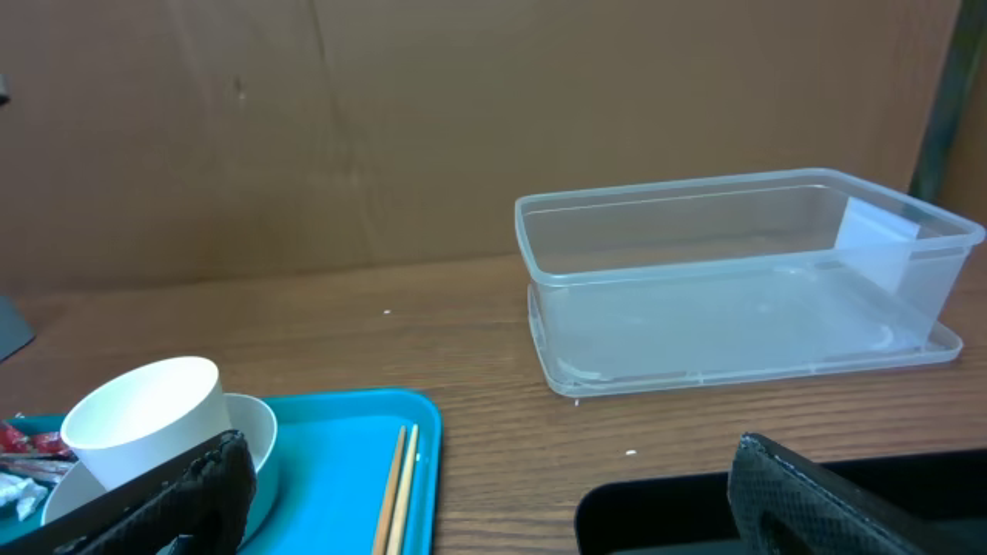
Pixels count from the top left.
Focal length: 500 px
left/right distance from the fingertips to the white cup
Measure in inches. Probably 8.0 in left.
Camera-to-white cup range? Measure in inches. That's 11.6 in.
